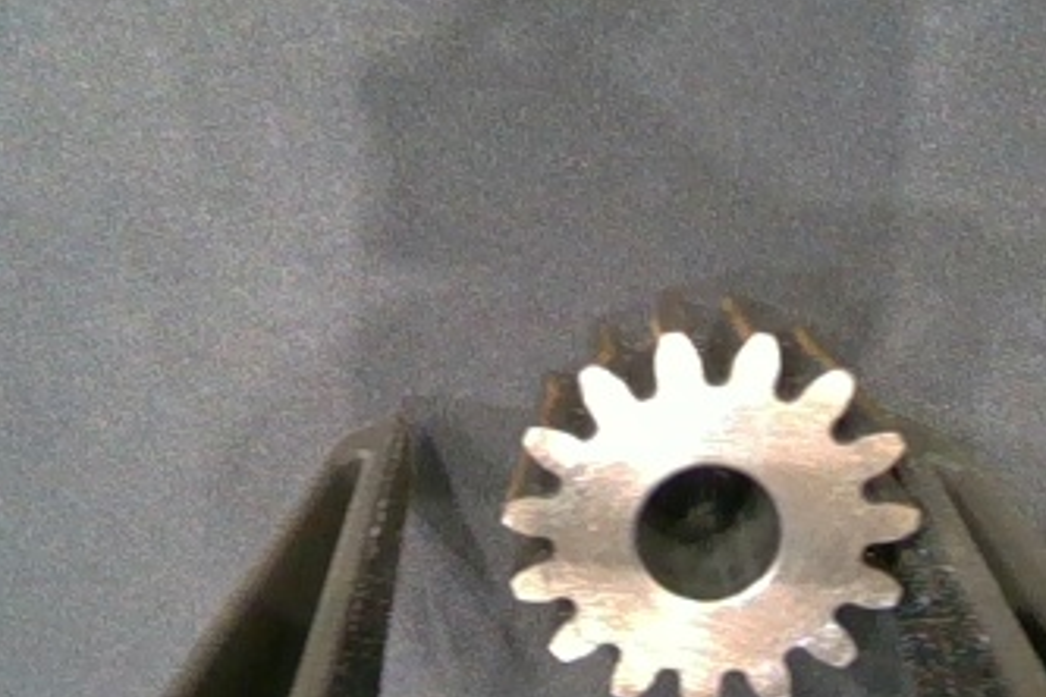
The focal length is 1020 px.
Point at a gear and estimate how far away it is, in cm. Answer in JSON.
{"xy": [708, 522], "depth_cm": 11.9}
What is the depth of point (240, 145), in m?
0.116
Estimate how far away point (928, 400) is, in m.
0.120
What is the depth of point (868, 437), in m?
0.105
